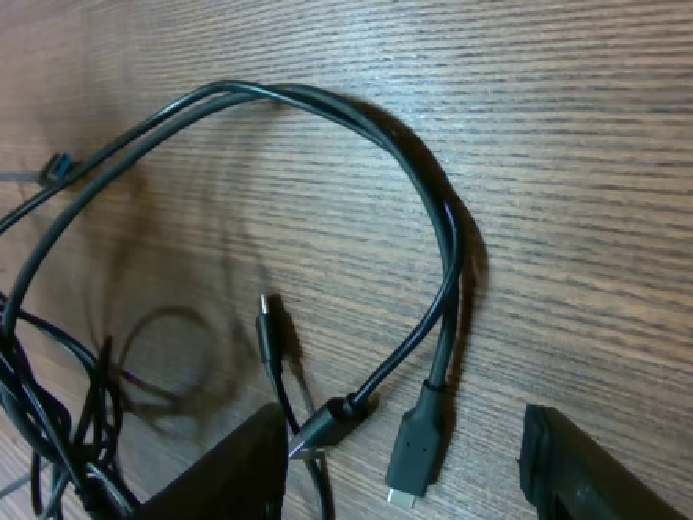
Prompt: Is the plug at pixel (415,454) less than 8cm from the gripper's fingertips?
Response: Yes

